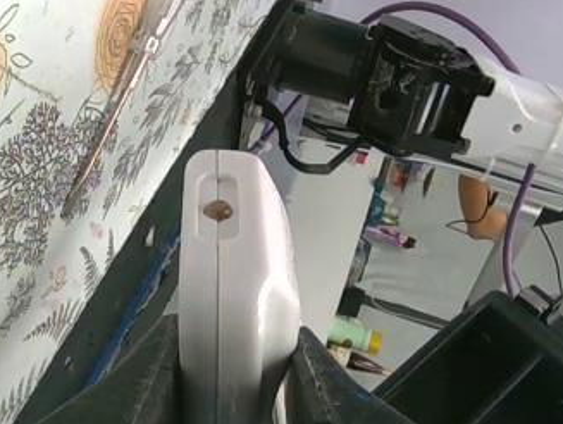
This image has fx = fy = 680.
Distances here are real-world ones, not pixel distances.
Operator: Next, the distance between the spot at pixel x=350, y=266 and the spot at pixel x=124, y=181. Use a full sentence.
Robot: The vector from the spot at pixel x=350, y=266 to the spot at pixel x=124, y=181 has a length of 287.2 cm.
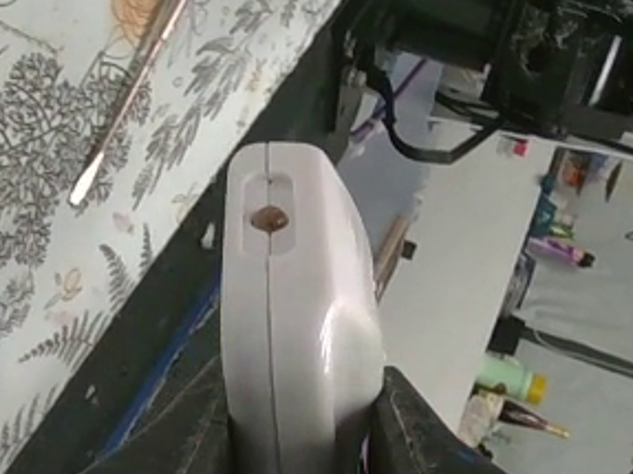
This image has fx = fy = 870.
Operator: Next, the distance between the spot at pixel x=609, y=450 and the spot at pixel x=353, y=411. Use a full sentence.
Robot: The vector from the spot at pixel x=609, y=450 to the spot at pixel x=353, y=411 has a length of 303.5 cm.
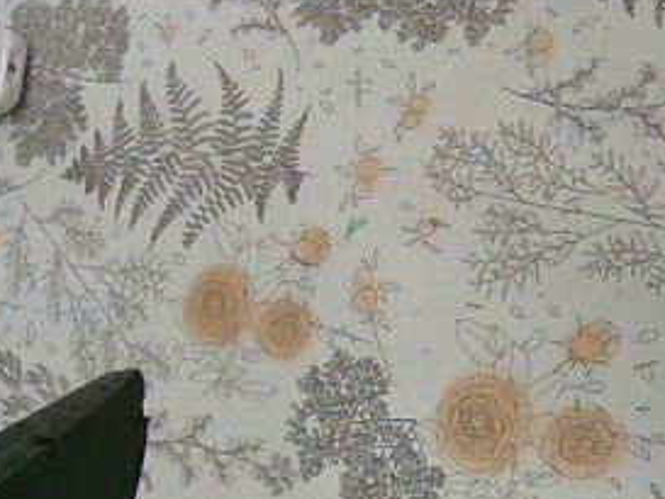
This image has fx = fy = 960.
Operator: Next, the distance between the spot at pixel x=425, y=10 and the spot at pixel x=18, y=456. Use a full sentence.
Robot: The vector from the spot at pixel x=425, y=10 to the spot at pixel x=18, y=456 has a length of 36.7 cm.
